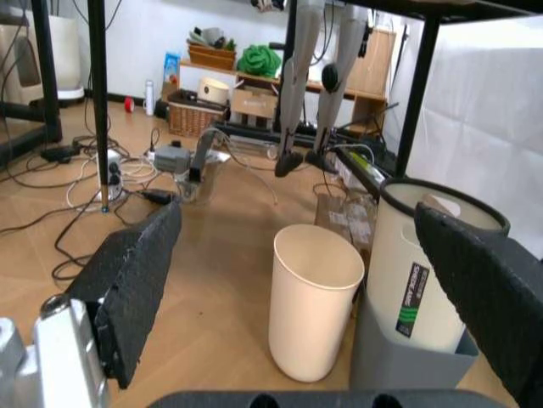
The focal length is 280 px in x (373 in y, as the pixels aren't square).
Q1. Report the depth value at the surface at x=514, y=291. Report lengths in m. Number only.
A1. 0.07

Q2. distance from camera to the surface at x=378, y=81 in m? Number only.
A2. 2.38

Q3. How far from the surface at x=195, y=89 is the surface at x=182, y=195 in m? Number only.
A3. 1.21

Q4. Tell which is farther away: the surface at x=389, y=361 or the surface at x=182, y=195.
A4. surface at x=182, y=195

Q5. I need the actual distance from the surface at x=410, y=48 to the surface at x=389, y=361, not the on-screen one. Report lengths in m. Number only.
A5. 2.12

Q6. i need the depth for the surface at x=410, y=48
Report lengths in m. Number only.
A6. 2.12

Q7. Does the surface at x=398, y=249 lie beyond 0.22m of the camera?
A7. Yes.

Q8. Judge whether the surface at x=195, y=89 lies more than 5m away from the camera.
A8. No.

